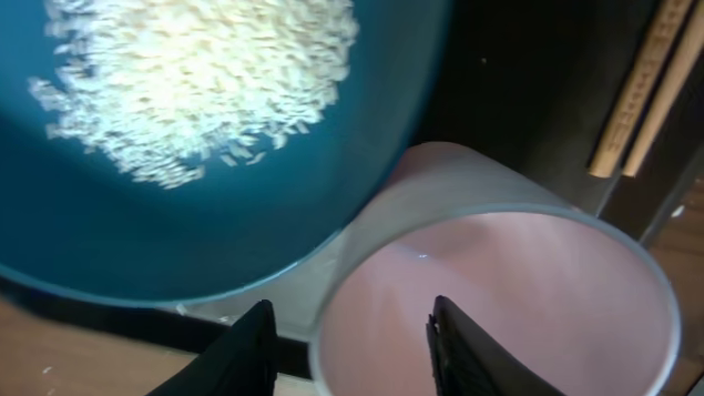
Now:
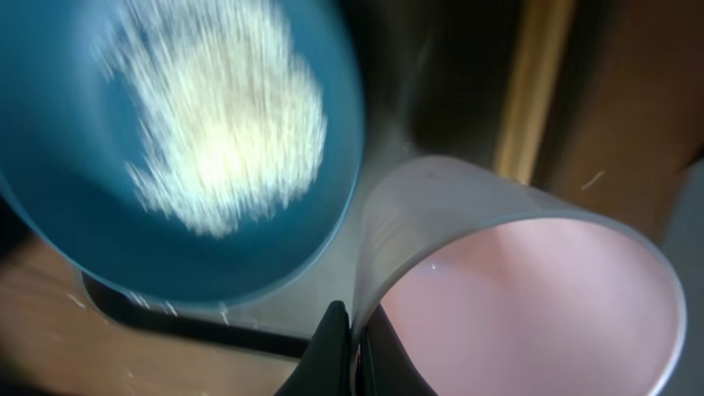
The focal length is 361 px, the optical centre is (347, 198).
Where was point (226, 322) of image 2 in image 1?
[178, 310]
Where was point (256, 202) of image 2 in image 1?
[232, 134]
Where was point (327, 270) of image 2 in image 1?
[334, 246]
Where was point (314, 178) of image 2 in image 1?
[334, 99]
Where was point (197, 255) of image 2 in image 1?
[133, 212]
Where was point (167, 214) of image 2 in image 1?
[85, 143]
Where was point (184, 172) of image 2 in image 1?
[112, 73]
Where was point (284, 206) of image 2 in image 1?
[277, 142]
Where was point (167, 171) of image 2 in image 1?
[84, 69]
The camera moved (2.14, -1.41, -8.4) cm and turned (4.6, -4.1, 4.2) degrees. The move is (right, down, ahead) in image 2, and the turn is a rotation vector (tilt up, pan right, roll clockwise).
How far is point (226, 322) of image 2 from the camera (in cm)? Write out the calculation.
Same point in image 1: (178, 310)
Lens distortion: small
Without the rotation = (178, 310) rotated by (-4.6, 4.1, -4.2) degrees = (214, 350)
Parallax in y = 350 - 322 = 28 px
Pixels from centre = 350 - 198 = 152 px
Depth = (focal length * move down - pixels from centre * move ahead) / parallax = (361 * (-1.41) - 152 * (-8.4)) / 28 = (-509.01 - (-1276.8)) / 28 = 767.79 / 28 = 27.4 cm
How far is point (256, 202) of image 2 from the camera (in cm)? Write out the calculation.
Same point in image 1: (232, 134)
Lens distortion: small
Without the rotation = (232, 134) rotated by (-4.6, 4.1, -4.2) degrees = (258, 172)
Parallax in y = 172 - 202 = -30 px
Pixels from centre = 172 - 198 = -26 px
Depth = (focal length * move down - pixels from centre * move ahead) / parallax = (361 * (-1.41) - (-26) * (-8.4)) / (-30) = (-509.01 - 218.4) / (-30) = -727.41 / (-30) = 24.2 cm
